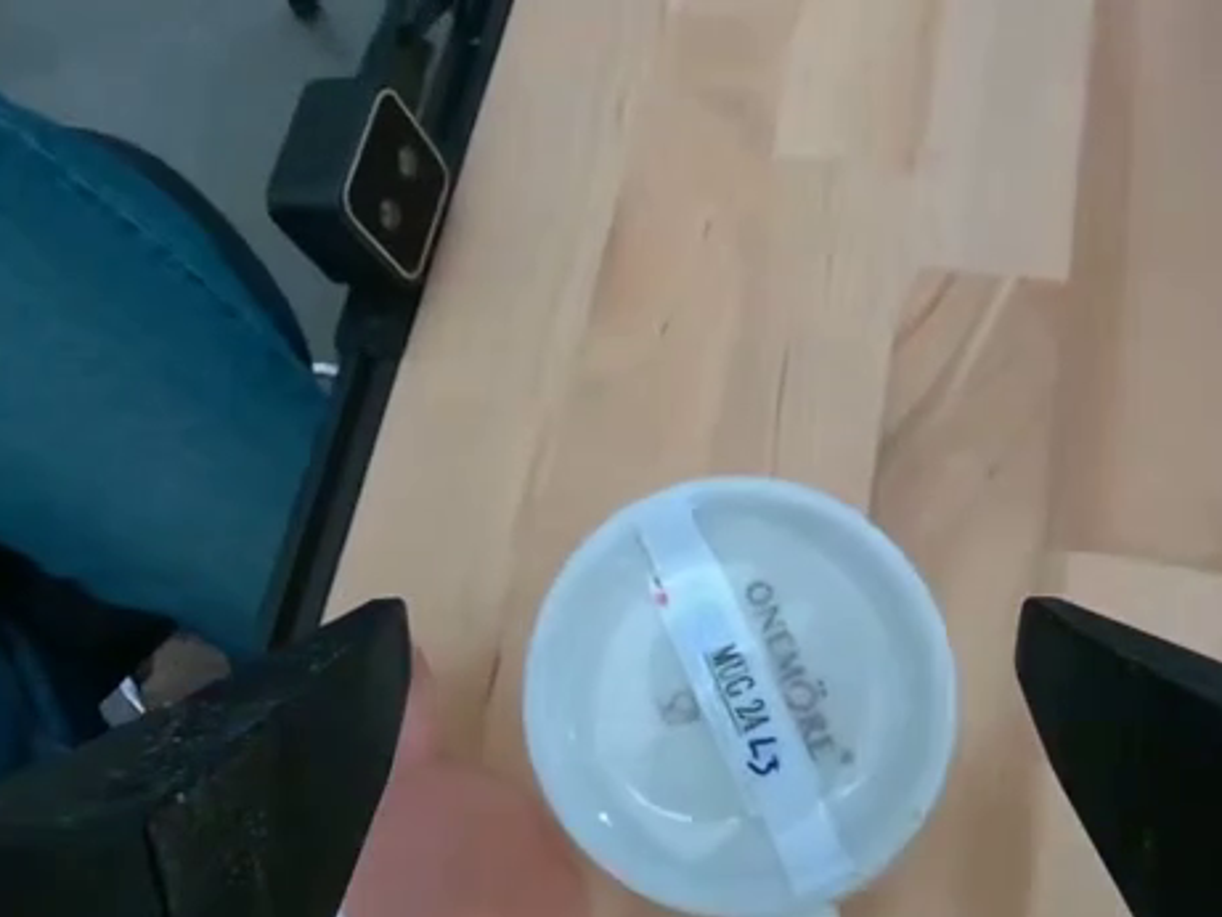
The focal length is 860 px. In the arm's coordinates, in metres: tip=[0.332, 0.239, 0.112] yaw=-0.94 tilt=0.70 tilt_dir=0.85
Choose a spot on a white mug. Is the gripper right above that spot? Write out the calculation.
White mug: at (746, 695)
Spot straight below the gripper: (737, 646)
Error right in the picture ≈ 0.001 m
Error up in the picture ≈ -0.007 m
Picture right, in the arm's axes = (cos(yaw), sin(yaw)) = (cos(-0.94), sin(-0.94)) = (0.590, -0.808)
Picture up, in the arm's axes = (-sin(yaw), cos(yaw)) = (0.808, 0.590)
Move = error right · picture right + error up · picture up = 0.001 · (0.590, -0.808) + (-0.007) · (0.808, 0.590) = (-0.005, -0.005) m
New position = tip + move = (0.332, 0.239) + (-0.005, -0.005) = (0.327, 0.234) m
Length of the move = √((-0.005)² + (-0.005)²) = 0.007 m
Lined up (within 0.02 m)? 0.007 < 0.02, so yes
